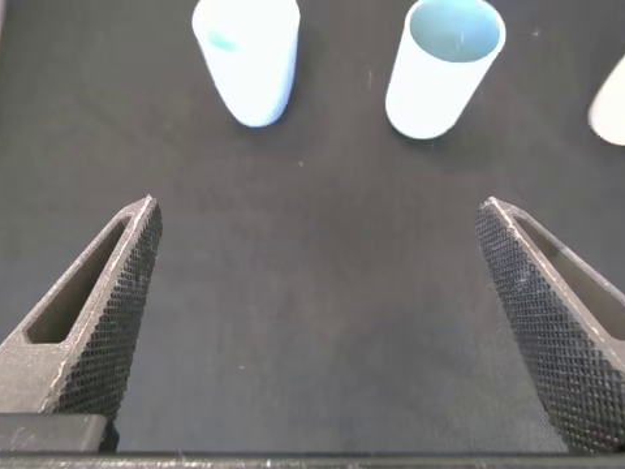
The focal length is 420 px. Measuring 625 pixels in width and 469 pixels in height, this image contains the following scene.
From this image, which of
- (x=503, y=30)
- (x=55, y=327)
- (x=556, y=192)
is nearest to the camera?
(x=55, y=327)

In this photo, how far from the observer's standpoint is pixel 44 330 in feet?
0.259

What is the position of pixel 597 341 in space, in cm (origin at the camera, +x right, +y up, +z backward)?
(5.1, -1.9, -8.0)

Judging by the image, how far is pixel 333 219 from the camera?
365 millimetres

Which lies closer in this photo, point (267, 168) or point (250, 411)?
point (250, 411)

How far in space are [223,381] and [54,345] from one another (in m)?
0.258

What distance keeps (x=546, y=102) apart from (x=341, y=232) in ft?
0.762

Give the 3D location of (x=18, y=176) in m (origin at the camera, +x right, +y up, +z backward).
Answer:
(-0.279, 0.055, -0.375)

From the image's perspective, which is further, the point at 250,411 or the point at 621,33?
the point at 621,33

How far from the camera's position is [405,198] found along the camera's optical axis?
373 mm

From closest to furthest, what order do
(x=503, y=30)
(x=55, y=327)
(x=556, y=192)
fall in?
(x=55, y=327)
(x=503, y=30)
(x=556, y=192)

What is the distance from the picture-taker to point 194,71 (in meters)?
0.424

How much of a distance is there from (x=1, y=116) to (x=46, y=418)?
1.509 feet

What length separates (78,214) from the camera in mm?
362

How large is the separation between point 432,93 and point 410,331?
18.3 centimetres

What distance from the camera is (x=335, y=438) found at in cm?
30.3

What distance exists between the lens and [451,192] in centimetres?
37.5

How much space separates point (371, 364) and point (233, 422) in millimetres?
111

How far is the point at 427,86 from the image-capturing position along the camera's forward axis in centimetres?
32.2

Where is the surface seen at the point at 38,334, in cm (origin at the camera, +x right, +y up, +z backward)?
(-5.4, -1.9, -7.8)

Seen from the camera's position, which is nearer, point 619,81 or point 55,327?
point 55,327

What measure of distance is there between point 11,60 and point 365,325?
457 mm

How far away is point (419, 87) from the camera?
1.074 feet
